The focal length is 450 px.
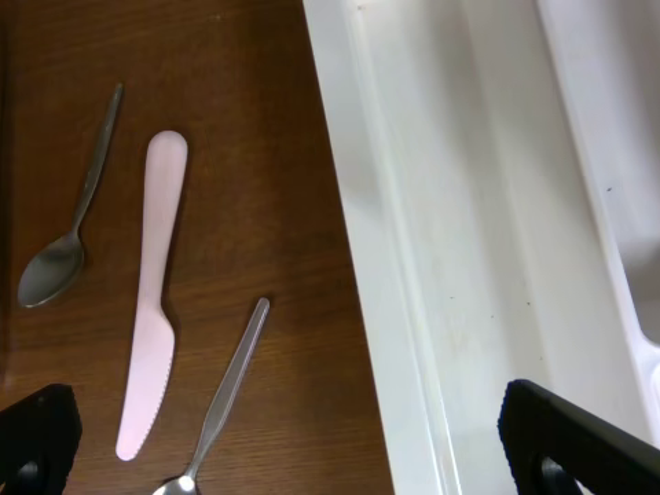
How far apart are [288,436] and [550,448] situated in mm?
162

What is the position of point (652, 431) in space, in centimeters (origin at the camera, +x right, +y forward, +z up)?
(14.0, 20.5, -8.0)

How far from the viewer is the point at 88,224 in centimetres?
24.3

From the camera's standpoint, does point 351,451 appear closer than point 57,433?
No

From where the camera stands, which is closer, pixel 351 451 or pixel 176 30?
pixel 351 451

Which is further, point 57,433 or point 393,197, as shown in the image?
point 393,197

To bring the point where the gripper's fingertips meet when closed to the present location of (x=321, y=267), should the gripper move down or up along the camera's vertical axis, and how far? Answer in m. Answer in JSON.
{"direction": "up", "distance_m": 0.024}

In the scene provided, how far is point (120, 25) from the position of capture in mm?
255

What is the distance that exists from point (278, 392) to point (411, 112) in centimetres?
15.8

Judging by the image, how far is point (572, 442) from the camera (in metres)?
0.076

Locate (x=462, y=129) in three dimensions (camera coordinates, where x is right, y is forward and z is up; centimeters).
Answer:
(6.5, 22.8, 5.9)

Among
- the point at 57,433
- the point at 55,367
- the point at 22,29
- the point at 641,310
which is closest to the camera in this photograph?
the point at 57,433

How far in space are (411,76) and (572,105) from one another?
0.078 metres

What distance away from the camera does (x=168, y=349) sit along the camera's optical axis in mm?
229

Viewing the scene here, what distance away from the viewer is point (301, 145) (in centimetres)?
23.6

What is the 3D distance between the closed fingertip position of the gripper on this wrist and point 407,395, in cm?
8.8

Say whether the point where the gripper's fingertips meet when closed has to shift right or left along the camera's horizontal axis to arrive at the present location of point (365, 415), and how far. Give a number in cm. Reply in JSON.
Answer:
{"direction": "right", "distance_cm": 2.5}

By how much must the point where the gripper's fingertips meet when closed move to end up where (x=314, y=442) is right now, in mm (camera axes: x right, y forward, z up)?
(1, 124, -62)

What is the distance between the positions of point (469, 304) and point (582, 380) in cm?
5.8

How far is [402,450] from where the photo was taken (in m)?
0.168

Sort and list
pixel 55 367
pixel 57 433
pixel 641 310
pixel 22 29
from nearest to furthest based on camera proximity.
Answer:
pixel 57 433, pixel 641 310, pixel 55 367, pixel 22 29

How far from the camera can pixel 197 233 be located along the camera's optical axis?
9.30 inches

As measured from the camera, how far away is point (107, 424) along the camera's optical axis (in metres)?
0.229

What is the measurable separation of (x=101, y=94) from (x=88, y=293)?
0.117 meters

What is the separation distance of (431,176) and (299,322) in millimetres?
98

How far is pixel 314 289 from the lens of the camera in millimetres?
227

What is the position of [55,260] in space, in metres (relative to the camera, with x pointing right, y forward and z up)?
(-0.156, 0.241, -0.007)
